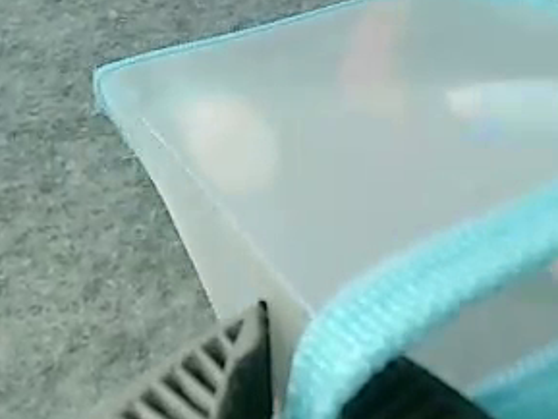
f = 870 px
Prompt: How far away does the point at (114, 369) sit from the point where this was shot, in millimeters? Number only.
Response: 221

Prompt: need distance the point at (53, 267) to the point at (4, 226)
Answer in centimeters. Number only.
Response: 2.3

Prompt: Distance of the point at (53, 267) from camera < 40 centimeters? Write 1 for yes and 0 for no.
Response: 1

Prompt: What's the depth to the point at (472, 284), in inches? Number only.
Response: 3.8

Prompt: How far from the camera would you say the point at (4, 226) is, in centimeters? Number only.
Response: 25.6

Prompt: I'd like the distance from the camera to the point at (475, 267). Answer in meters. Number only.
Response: 0.096

